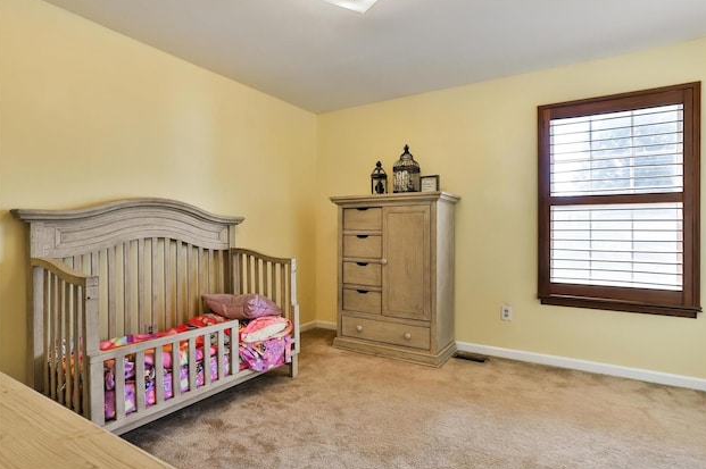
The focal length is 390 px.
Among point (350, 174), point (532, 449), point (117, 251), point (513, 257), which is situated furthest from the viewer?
point (350, 174)

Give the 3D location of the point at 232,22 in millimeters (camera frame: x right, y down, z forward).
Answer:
(-686, -1212, 2247)

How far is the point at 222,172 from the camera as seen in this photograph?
3.07m

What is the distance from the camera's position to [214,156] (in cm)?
300

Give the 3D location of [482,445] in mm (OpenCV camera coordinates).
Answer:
(597, 973, 1806)

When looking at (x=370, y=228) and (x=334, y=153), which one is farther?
(x=334, y=153)

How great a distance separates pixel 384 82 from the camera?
3165 mm

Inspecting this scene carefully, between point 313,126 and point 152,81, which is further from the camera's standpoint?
point 313,126

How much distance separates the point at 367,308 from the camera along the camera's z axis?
316cm

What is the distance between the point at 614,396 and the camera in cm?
233

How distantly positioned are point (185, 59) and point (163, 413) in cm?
226

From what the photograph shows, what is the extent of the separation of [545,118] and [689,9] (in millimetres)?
951

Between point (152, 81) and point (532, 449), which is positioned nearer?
point (532, 449)

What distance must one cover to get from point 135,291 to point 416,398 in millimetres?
1824

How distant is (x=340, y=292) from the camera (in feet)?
10.8

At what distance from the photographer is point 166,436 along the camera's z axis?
1.89 meters

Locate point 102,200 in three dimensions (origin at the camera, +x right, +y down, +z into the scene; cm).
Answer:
(-147, -20, 233)

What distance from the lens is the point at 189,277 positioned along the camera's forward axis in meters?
2.71

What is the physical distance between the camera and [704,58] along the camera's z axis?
2.41 meters

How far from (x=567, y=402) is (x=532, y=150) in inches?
69.1

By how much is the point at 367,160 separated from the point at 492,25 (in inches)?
66.3

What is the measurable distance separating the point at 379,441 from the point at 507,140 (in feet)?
7.72

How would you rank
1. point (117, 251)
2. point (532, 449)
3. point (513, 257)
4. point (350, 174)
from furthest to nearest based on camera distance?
point (350, 174) > point (513, 257) > point (117, 251) > point (532, 449)
